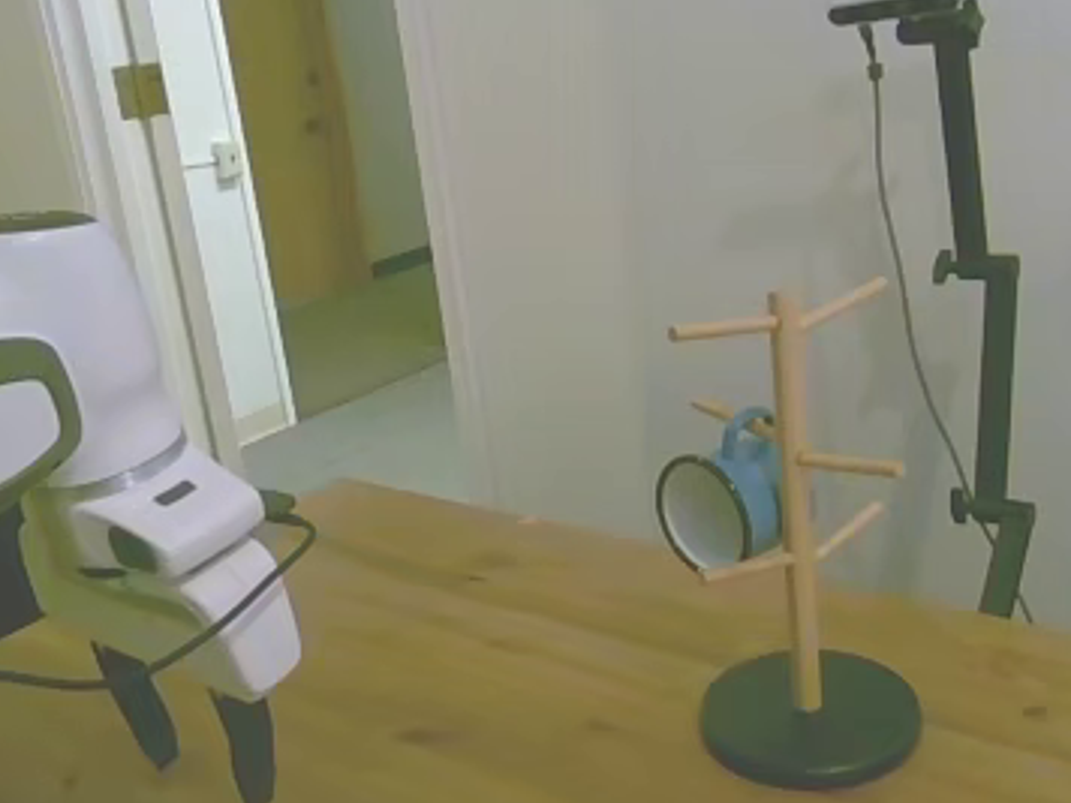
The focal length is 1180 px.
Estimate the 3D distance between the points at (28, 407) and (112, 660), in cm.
22.7
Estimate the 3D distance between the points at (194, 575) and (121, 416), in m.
0.088
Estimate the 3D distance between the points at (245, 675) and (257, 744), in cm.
8.7
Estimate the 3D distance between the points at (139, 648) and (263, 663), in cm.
9.8
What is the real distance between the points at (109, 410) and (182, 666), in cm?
14.9
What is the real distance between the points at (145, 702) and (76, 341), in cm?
25.9
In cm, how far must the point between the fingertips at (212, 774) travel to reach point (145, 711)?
5.5
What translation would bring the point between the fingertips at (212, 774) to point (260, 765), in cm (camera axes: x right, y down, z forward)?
3.7, -1.9, -3.8
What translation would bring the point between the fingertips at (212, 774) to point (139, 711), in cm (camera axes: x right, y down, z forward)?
-4.5, -3.6, 0.5
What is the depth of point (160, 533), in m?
0.583
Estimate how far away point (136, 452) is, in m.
0.603
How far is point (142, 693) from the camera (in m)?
0.713
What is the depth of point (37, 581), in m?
0.706
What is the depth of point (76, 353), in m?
0.574
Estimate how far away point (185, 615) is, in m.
0.619
